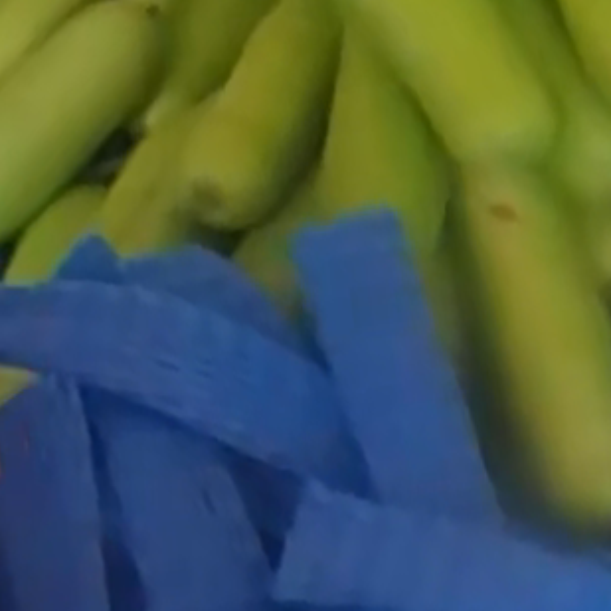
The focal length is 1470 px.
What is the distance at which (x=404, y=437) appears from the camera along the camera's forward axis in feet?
2.073

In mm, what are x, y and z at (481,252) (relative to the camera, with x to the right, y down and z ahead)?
(86, -26, 719)

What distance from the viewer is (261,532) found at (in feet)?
2.001

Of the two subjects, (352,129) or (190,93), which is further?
(190,93)

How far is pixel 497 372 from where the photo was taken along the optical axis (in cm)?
73.6

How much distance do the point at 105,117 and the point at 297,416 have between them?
32.4cm

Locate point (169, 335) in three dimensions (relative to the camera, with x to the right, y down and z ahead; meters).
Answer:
(-0.054, 0.011, 0.603)

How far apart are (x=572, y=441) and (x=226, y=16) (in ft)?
1.018

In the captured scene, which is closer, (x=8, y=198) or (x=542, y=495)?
(x=542, y=495)

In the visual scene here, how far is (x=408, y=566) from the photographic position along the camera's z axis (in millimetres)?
574

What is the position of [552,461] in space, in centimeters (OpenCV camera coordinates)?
(11.8, 7.5, 70.8)

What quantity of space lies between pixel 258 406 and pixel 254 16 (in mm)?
283

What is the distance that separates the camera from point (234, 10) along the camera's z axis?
0.828 meters

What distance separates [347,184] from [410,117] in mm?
56

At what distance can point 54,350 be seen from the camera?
60.0 cm

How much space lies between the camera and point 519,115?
65.5 centimetres

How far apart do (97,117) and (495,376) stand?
0.296m

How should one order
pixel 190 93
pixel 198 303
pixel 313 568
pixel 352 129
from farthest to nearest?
pixel 190 93 > pixel 352 129 > pixel 198 303 > pixel 313 568

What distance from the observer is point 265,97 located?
2.464 feet

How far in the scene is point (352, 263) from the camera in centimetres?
65.2

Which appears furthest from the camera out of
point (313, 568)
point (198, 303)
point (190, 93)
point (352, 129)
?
point (190, 93)

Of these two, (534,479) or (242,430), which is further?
(534,479)
